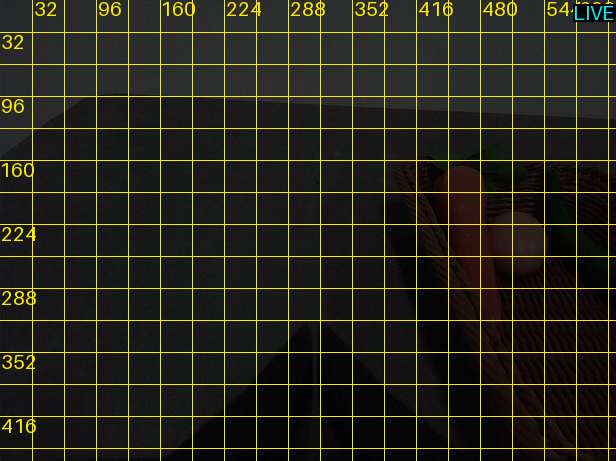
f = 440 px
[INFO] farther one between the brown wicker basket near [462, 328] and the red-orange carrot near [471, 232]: the red-orange carrot
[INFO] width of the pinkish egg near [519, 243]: 41 millimetres
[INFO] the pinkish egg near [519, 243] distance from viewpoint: 311 millimetres
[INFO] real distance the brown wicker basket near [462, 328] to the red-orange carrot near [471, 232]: 113 millimetres
